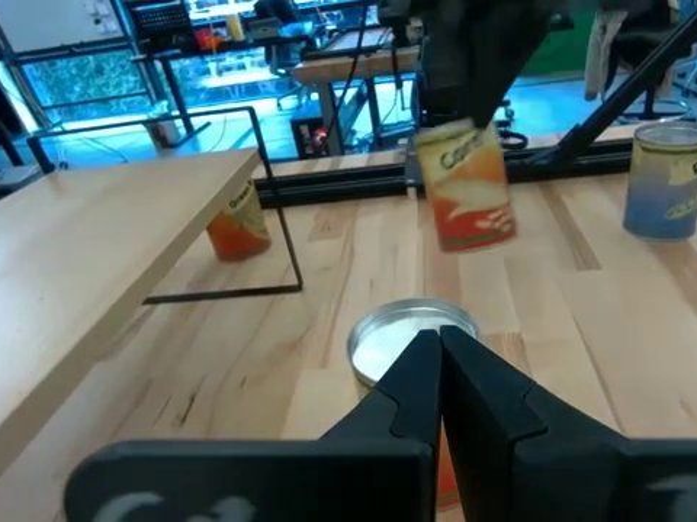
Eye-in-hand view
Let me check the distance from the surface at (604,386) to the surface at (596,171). 14.6 in.
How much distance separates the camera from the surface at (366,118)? 117.7 in.
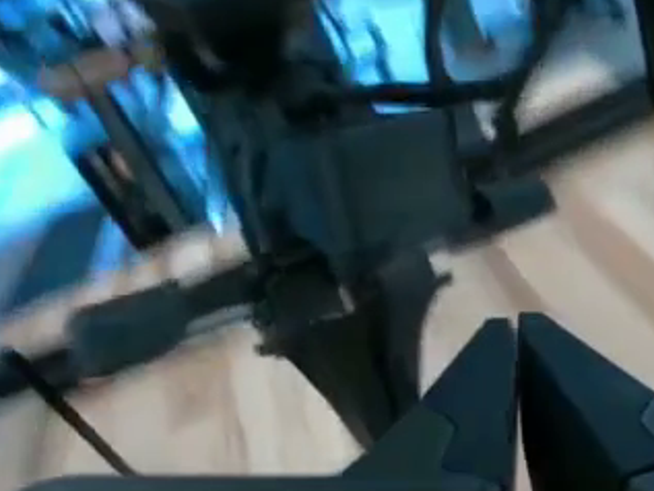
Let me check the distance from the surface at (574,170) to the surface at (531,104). 5.0 in.
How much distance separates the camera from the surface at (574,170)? 23.6 in.
